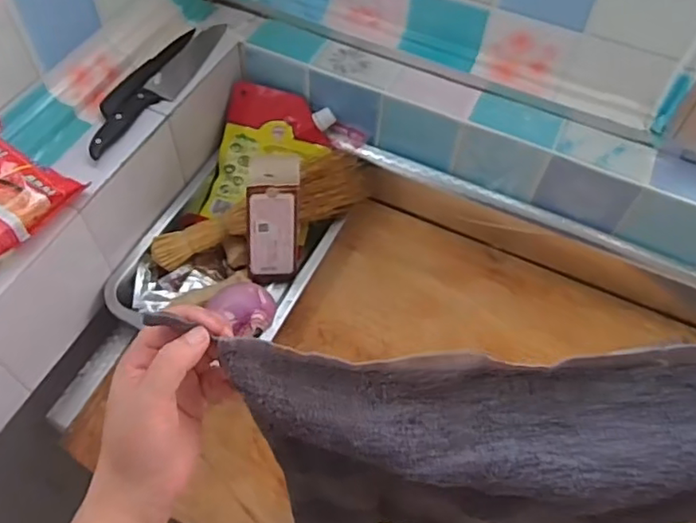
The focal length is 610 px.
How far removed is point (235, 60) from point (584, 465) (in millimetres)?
609

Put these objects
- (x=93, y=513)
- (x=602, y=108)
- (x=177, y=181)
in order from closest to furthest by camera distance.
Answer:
1. (x=93, y=513)
2. (x=602, y=108)
3. (x=177, y=181)

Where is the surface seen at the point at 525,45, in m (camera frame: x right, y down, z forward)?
(0.195, -0.242, 0.671)

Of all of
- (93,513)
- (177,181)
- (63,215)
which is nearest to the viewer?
(93,513)

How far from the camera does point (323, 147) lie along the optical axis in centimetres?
74.6

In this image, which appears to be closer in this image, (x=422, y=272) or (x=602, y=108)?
(x=602, y=108)

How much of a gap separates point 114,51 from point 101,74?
0.038 metres

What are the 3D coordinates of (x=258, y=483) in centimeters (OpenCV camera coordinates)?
(-9.2, 22.0, 62.8)

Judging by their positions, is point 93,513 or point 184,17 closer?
point 93,513

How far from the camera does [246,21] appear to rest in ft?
2.497

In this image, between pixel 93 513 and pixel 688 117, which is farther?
pixel 688 117

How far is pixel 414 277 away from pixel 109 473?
1.528 feet

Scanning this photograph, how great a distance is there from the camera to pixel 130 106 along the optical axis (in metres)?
0.654

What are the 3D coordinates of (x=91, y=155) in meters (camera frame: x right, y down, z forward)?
(-0.267, -0.111, 0.618)

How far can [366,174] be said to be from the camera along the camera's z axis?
0.746m

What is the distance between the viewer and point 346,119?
76.0 centimetres

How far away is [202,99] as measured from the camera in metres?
0.762

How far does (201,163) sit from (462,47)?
13.99 inches

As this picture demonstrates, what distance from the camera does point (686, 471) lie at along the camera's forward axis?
377 mm

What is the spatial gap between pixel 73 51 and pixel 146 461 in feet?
1.654

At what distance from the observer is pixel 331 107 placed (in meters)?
0.762

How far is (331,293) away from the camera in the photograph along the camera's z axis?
74.0 centimetres

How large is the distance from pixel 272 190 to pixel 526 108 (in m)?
0.305
